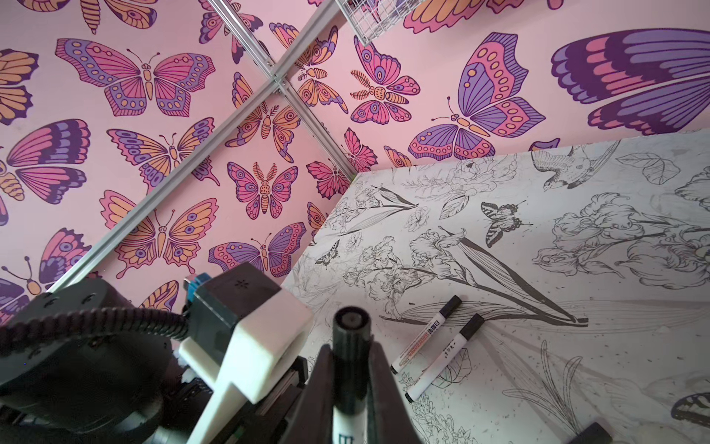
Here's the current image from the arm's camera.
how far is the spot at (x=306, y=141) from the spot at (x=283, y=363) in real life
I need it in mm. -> It comes to 798 mm.
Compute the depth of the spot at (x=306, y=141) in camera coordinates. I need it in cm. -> Looks like 83.9 cm.
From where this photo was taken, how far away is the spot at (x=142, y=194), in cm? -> Its depth is about 61.2 cm.
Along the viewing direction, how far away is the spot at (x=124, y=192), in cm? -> I'd estimate 59.4 cm.
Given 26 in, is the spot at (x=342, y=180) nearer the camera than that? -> No.
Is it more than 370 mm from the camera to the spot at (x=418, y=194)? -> Yes.
